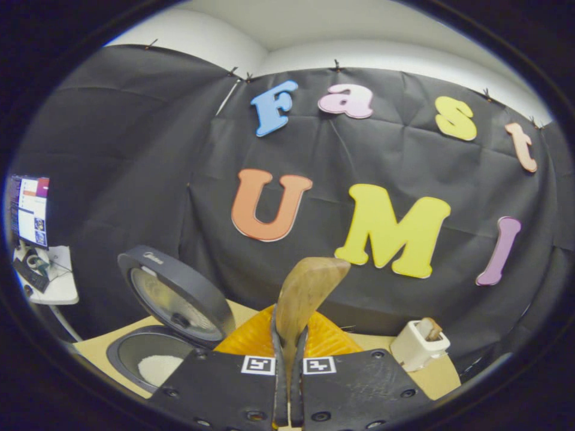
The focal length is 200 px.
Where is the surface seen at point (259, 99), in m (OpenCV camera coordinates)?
(-0.147, -0.718, 0.883)

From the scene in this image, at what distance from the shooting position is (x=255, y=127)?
873 millimetres

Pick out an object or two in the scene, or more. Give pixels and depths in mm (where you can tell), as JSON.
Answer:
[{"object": "open cooker", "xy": [157, 359]}, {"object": "spoon", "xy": [307, 293], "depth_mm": 96}]

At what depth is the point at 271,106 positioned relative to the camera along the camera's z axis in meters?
0.847

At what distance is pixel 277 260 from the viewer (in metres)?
0.737

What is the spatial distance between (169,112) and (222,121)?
1.003ft

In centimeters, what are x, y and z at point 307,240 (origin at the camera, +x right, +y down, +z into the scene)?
(7.4, 10.2, 70.6)

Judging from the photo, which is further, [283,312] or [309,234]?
[309,234]

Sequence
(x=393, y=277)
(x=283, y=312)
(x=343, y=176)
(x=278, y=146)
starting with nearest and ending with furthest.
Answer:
1. (x=283, y=312)
2. (x=393, y=277)
3. (x=343, y=176)
4. (x=278, y=146)

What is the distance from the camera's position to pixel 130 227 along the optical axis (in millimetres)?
675

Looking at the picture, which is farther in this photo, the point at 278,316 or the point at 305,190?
the point at 305,190

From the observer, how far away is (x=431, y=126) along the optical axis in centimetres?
54.6

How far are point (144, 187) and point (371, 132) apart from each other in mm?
979

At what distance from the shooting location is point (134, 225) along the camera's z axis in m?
0.689

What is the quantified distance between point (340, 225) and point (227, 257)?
0.500 meters

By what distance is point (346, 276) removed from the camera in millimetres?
633

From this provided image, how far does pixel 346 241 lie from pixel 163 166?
2.824 ft

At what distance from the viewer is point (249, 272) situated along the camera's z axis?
0.772 metres
